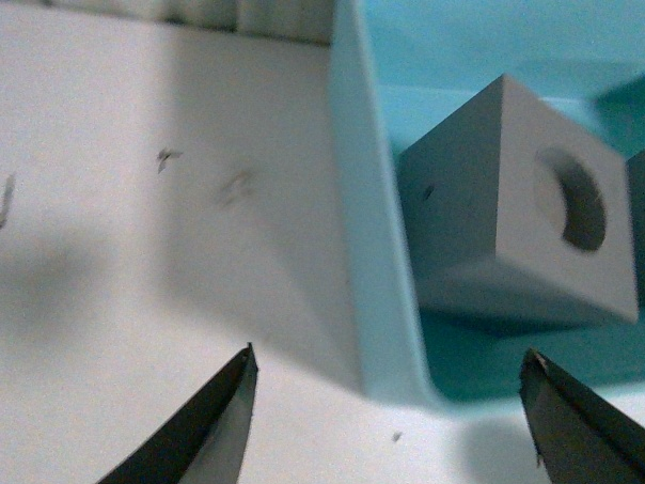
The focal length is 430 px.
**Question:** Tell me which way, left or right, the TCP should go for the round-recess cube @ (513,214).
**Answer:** Right

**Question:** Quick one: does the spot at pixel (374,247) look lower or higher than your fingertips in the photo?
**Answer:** Higher

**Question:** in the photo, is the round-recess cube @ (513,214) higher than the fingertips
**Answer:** Yes

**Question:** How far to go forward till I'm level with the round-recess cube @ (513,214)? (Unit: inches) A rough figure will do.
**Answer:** 4 in

